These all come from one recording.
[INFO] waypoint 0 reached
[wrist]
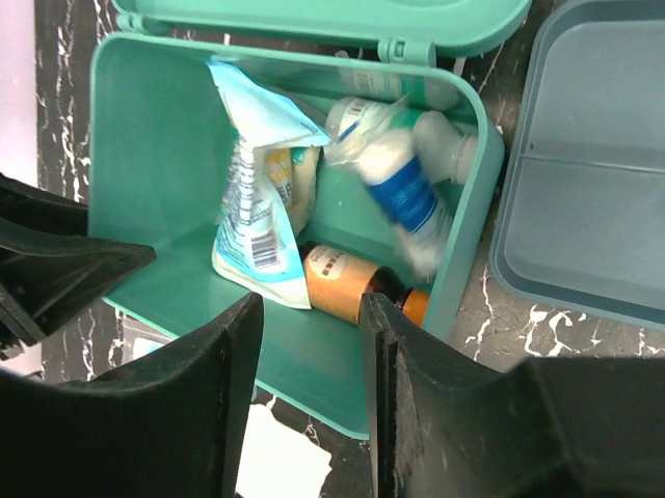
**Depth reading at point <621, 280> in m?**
0.228 m.

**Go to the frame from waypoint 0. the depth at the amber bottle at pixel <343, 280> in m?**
0.264 m.

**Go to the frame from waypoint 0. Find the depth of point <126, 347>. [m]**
0.462 m.

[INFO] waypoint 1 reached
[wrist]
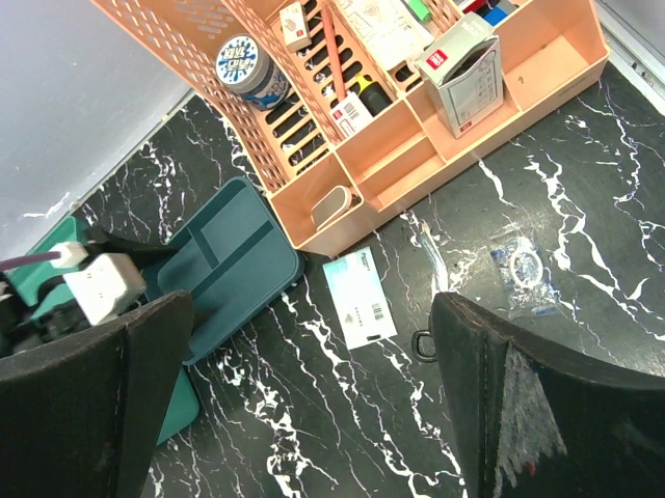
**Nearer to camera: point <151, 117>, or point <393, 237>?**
Point <393, 237>.

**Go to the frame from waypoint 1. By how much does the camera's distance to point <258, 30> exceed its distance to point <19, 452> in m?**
0.361 m.

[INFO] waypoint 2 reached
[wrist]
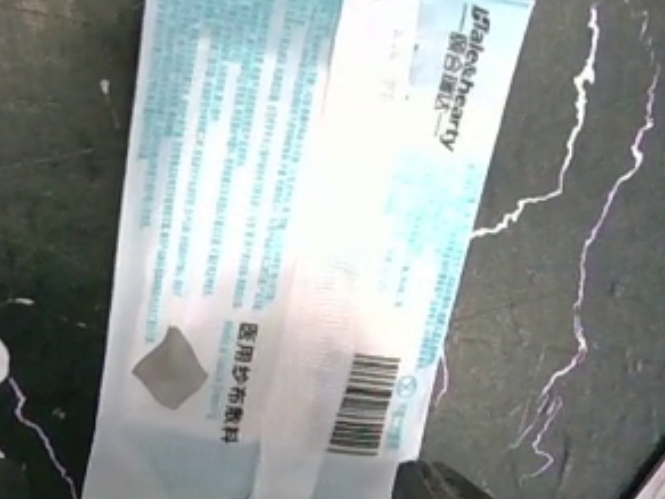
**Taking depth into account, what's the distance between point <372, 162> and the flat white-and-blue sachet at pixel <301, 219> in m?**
0.015 m.

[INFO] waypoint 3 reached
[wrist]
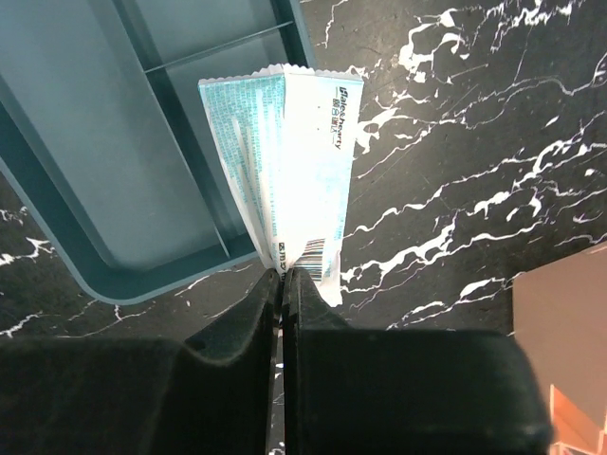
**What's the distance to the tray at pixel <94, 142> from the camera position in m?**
0.199 m.

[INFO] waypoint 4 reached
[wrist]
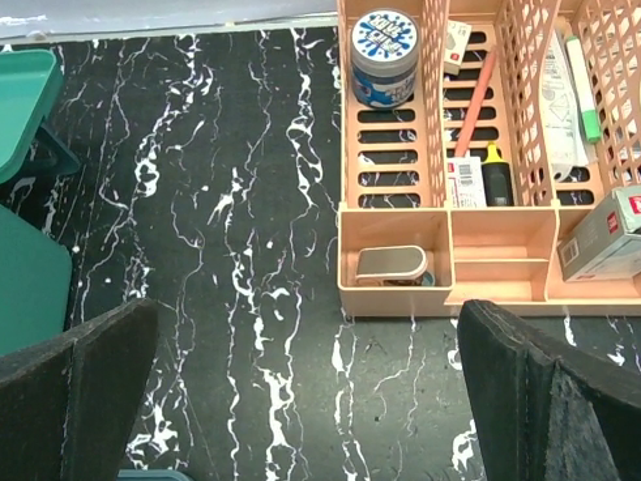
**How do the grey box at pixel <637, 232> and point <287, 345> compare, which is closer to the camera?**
The grey box at pixel <637, 232>.

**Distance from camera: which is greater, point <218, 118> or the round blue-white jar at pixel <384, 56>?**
Point <218, 118>.

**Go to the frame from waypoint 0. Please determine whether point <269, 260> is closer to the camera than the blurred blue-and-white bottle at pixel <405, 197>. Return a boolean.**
False

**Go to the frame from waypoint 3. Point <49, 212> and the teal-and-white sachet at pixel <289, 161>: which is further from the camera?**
Point <49, 212>.

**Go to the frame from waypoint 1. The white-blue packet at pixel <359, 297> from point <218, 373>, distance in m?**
0.216 m.

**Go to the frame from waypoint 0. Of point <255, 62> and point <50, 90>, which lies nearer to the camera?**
Point <255, 62>.

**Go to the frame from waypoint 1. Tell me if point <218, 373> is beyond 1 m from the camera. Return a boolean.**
False

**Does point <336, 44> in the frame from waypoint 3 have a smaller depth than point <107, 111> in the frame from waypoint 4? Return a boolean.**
True

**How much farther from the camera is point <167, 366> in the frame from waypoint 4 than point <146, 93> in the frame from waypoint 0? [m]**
0.202 m.

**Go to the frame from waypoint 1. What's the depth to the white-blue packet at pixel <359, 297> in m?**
0.455 m.

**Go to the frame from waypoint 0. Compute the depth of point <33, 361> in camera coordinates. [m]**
0.581 m.

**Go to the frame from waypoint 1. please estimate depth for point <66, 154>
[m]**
0.613 m.

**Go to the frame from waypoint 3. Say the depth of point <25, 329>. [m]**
0.230 m.

